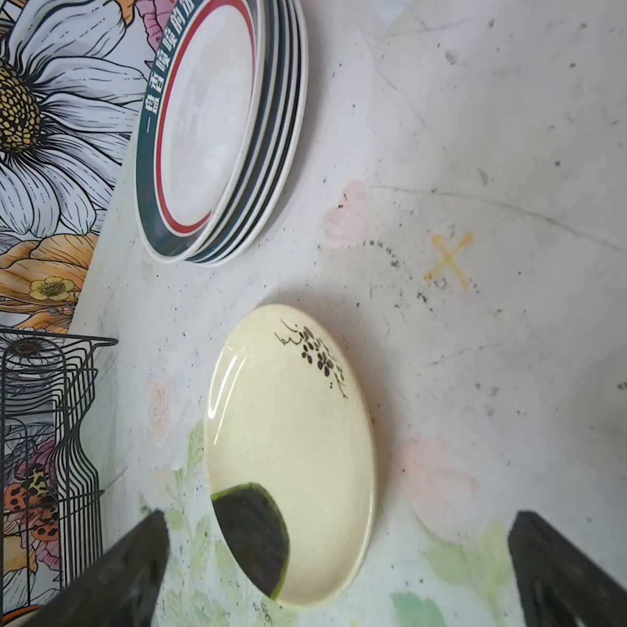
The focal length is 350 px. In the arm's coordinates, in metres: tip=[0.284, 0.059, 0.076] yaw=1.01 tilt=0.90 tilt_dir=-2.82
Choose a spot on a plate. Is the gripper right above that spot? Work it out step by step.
Plate: pixel (289, 440)
Going straight down, the gripper lands at: (450, 471)
Error right in the picture ≈ -0.102 m
Error up in the picture ≈ -0.004 m
Picture right, in the arm's axes = (cos(yaw), sin(yaw)) = (cos(1.01), sin(1.01)) = (0.532, 0.847)
Picture up, in the arm's axes = (-sin(yaw), cos(yaw)) = (-0.847, 0.532)
Move = error right · picture right + error up · picture up = -0.102 · (0.532, 0.847) + (-0.004) · (-0.847, 0.532) = (-0.051, -0.089) m
Target = tip + move = (0.284, 0.059) + (-0.051, -0.089) = (0.233, -0.030) m
Distance to move = √((-0.051)² + (-0.089)²) = 0.103 m
Lined up (within 0.02 m)? 0.103 ≥ 0.02, so no
